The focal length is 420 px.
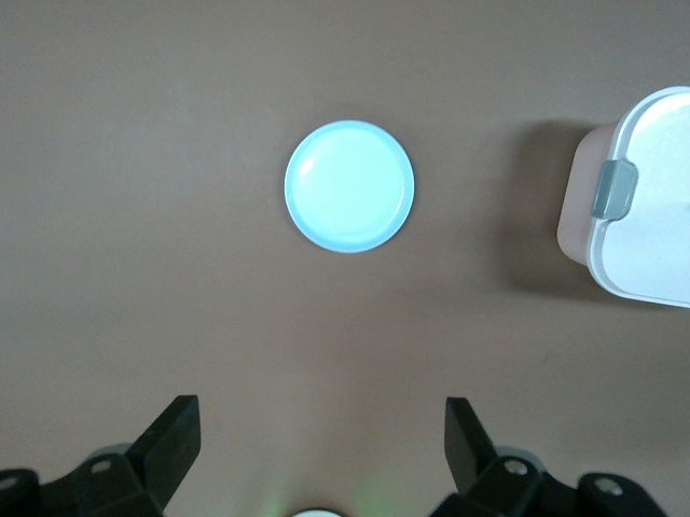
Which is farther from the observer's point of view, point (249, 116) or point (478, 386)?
point (478, 386)

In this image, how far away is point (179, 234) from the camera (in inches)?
24.94

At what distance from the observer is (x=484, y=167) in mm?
611

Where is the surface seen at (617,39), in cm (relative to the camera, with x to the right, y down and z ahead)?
(37.3, -31.1, 57.5)

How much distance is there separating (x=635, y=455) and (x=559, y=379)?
0.196 metres

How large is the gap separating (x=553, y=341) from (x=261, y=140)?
547 mm

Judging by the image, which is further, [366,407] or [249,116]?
[366,407]

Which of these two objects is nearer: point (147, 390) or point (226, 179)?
point (226, 179)

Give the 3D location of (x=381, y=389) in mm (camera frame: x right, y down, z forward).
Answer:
(53, 205, 678)

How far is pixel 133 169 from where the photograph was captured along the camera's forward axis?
61.6cm

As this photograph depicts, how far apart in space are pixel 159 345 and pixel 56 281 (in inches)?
7.32

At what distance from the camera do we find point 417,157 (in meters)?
0.609

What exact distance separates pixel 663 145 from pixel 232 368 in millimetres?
649

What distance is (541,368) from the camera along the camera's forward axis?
0.669 metres

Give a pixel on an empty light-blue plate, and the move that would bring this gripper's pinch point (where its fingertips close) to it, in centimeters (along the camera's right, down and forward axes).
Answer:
(349,186), offset (1.2, -17.4, 44.9)

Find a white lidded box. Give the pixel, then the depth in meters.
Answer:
[647, 204], 0.465 meters

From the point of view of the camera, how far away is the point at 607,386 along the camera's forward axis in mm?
673

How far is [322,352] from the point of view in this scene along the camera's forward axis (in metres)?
0.667

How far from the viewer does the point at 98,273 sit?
0.646 m
